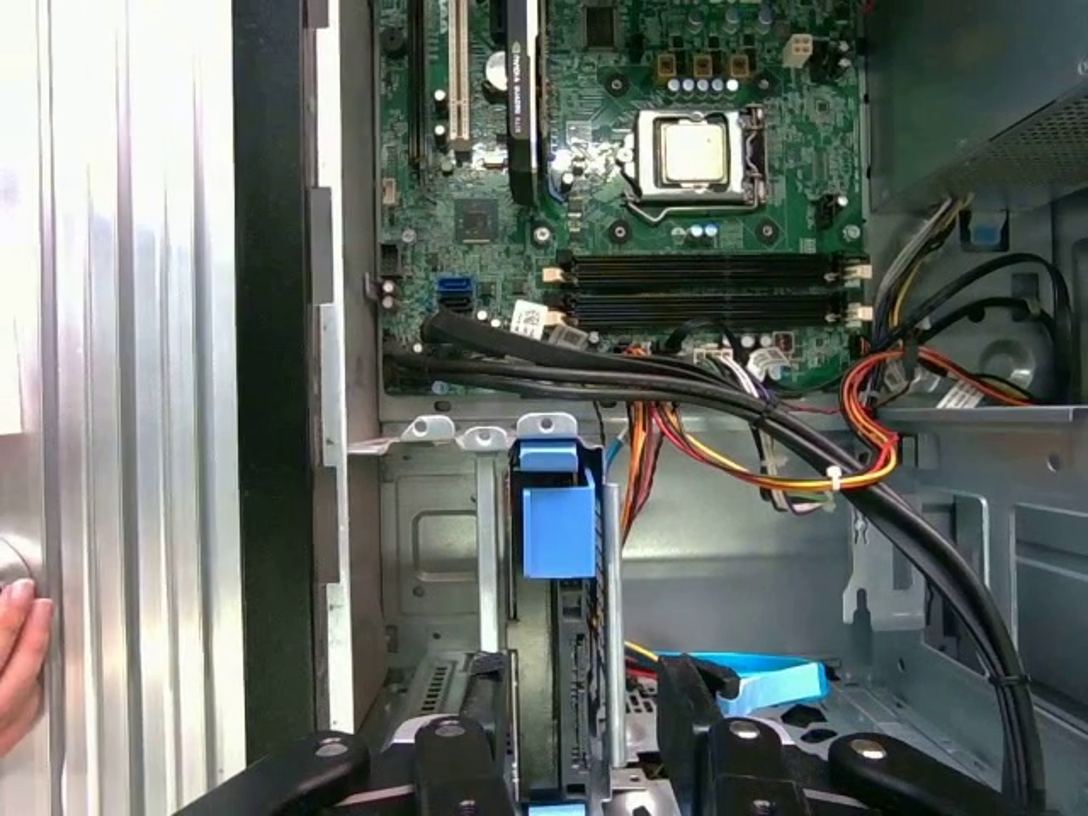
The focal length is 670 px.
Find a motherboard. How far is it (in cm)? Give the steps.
Position in the image: (614, 174)
Endpoints: (381, 194), (861, 194)
Span in the image = 861 − 381 = 480 px
Actual span ≈ 24.2 cm
Distance = focal length × actual span / span in the image = 670 × 24.2 / 480 = 33.8 cm
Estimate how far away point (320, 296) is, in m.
0.181
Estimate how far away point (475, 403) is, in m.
0.341
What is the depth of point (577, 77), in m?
0.337
